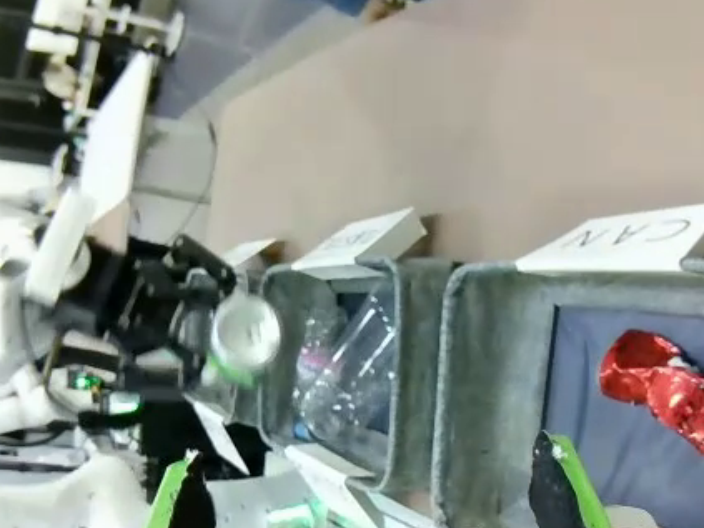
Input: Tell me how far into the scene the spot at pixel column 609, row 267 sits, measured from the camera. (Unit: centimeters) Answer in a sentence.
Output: In camera coordinates, the spot at pixel column 609, row 267 has a depth of 35.0 cm.
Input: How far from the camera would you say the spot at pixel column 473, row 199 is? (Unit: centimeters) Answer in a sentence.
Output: The spot at pixel column 473, row 199 sits 60.5 cm from the camera.
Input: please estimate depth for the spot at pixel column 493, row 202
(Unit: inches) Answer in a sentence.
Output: The camera sees the spot at pixel column 493, row 202 at a depth of 22.8 in.
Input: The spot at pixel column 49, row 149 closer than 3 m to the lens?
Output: No.
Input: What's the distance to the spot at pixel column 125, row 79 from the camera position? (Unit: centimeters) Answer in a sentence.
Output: The spot at pixel column 125, row 79 has a depth from the camera of 220.6 cm.
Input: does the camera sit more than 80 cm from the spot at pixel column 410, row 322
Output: No.
